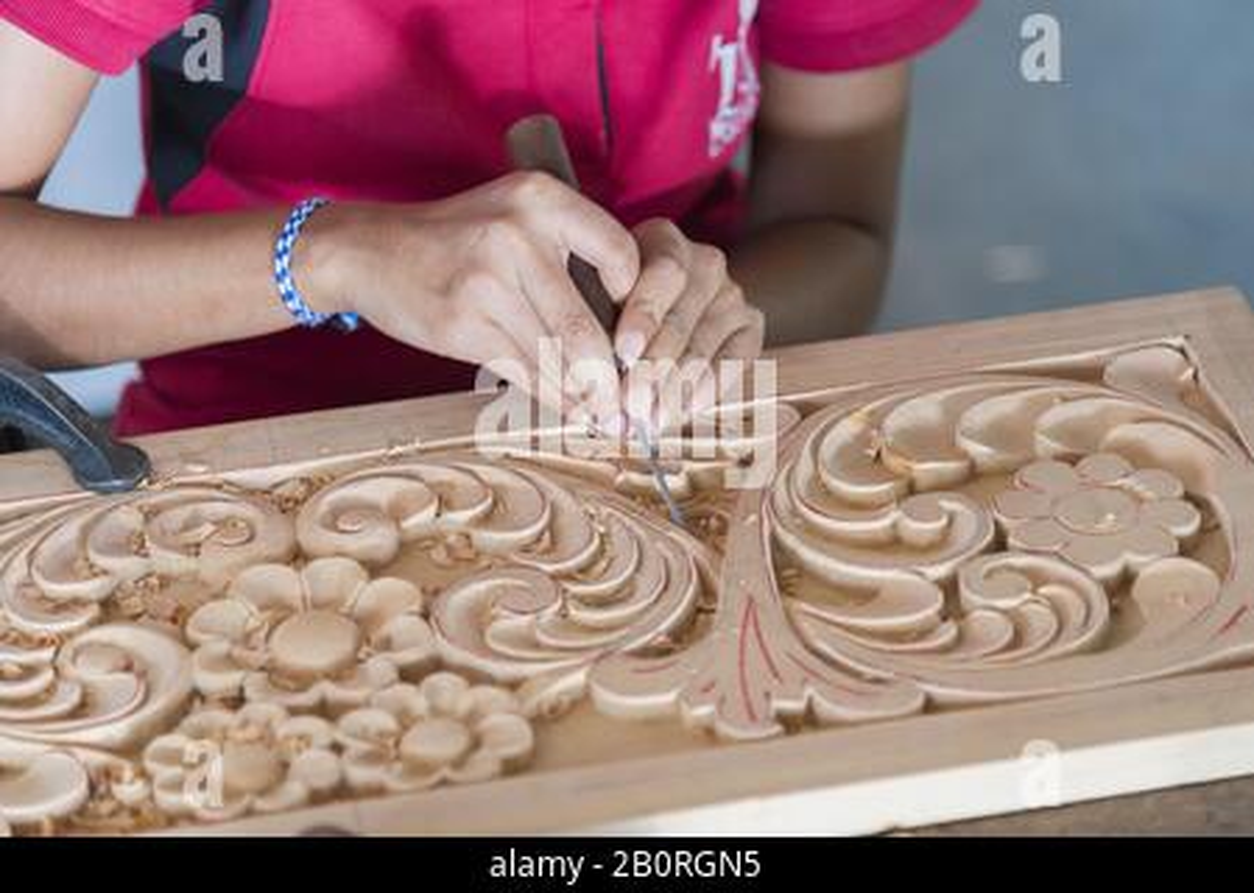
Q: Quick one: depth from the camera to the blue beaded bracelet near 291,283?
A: Estimated at 1.5 m.
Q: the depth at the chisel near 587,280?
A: Close to 1.4 m.
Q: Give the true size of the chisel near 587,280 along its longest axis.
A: Approximately 0.2 m.
